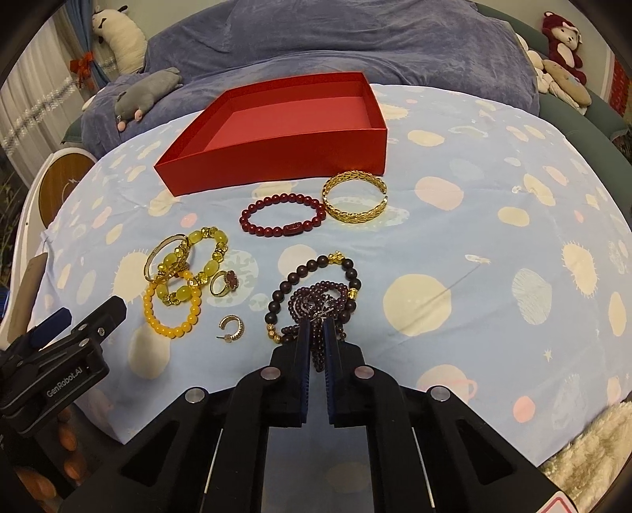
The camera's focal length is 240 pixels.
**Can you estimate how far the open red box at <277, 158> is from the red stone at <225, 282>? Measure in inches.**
4.8 inches

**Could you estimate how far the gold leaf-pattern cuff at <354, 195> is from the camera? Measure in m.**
0.205 metres

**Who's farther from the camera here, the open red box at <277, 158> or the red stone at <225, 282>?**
the open red box

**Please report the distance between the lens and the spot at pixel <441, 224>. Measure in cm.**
17.7 centimetres

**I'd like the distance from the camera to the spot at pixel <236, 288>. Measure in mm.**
171 millimetres

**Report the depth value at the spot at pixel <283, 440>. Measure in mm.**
112 millimetres

